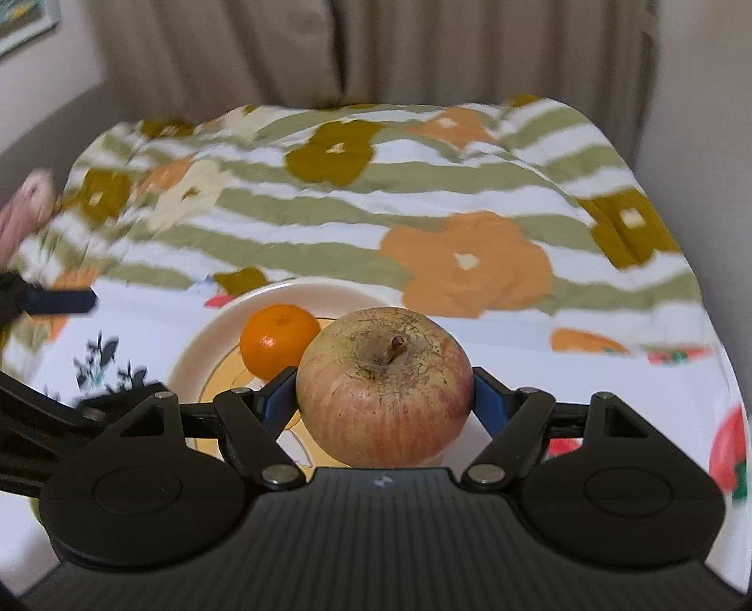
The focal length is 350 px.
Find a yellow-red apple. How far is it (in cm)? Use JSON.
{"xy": [384, 386], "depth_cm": 10.7}
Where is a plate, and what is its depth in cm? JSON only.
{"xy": [202, 339], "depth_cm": 24.4}
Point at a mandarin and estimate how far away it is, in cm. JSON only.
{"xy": [278, 340], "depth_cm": 21.8}
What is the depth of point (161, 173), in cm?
90.6
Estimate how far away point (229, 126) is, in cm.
109.2
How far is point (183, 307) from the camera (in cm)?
31.4
